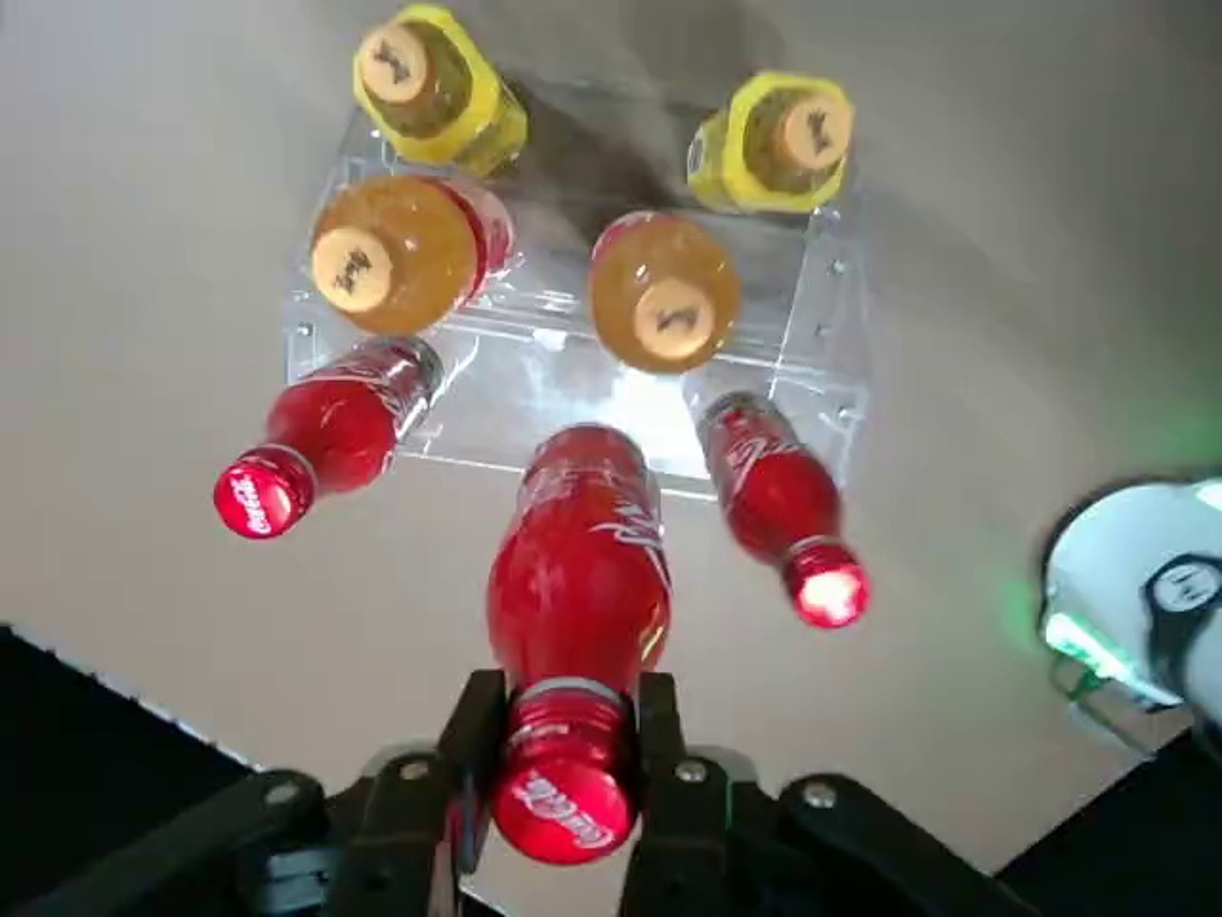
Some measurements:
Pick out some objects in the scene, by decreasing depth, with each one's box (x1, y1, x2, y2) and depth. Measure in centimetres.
1. yellow bottle: [687, 71, 853, 212], 31.8 cm
2. yellow bottle: [353, 6, 527, 176], 30.5 cm
3. orange juice bottle: [311, 176, 514, 334], 26.2 cm
4. orange juice bottle: [590, 212, 741, 373], 26.2 cm

